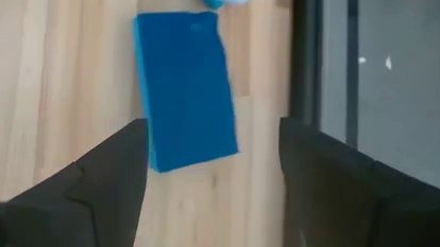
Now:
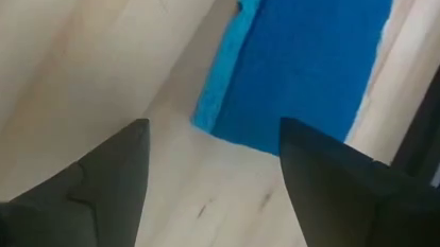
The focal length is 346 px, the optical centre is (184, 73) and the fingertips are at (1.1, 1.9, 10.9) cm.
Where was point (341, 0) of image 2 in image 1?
[191, 70]
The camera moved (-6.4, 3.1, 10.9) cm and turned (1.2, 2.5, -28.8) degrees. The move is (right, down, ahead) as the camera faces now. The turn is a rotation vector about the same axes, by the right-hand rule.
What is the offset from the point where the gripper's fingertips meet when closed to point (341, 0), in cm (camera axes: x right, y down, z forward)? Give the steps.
Same point in image 1: (191, 70)
Lens distortion: small
With the camera's turn undone = (191, 70) rotated by (-1.2, -2.5, 28.8) degrees = (175, 77)
Shift in x = 175 - 341 = -166 px
Pixels from centre = 175 - 184 = -9 px
Depth = (focal length * move right - pixels from centre * move ahead) / shift = (346 * (-6.4) - (-9) * 10.9) / (-166) = (-2214.4 - (-98.1)) / (-166) = -2116.3 / (-166) = 12.7 cm
Right of the camera = (x - centre x) * depth / focal length = (341 - 184) * 12.7 / 346 = 5.8 cm
Down from the camera = (y - centre y) * depth / focal length = (0 - 73) * 12.7 / 346 = -2.7 cm
From the fingertips = (right, down, depth) - fingertips = (5.8, -2.7, 12.7) - (1.1, 1.9, 10.9) = (4.7, -4.6, 1.8) cm
Between the fingers? no
